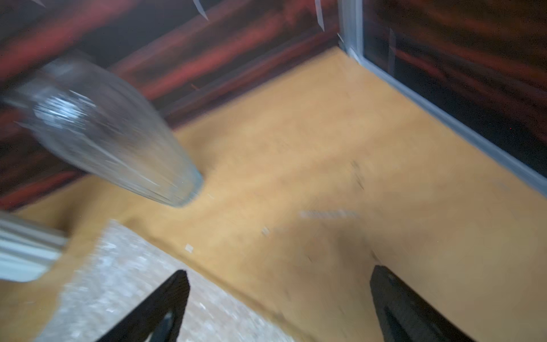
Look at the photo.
Estimate, in the real 3D scene, the distance from pixel [116, 115] to pixel [102, 215].
(A) 51.7 inches (B) 24.4 inches (C) 11.5 inches (D) 109.7 inches

C

Estimate, in the real 3D scene, the distance from pixel [413, 164] to pixel [235, 317].
(A) 6.8 inches (B) 9.6 inches

B

Estimate, in the real 3D scene, the distance from pixel [155, 317] to pixel [353, 220].
(A) 7.3 inches (B) 26.3 inches (C) 13.8 inches (D) 49.9 inches

A

Report the depth value at pixel [413, 164].
(A) 5.3 inches (B) 8.6 inches

B

What's the distance to pixel [116, 115] from the camera position?
(A) 7.7 inches (B) 14.5 inches

A

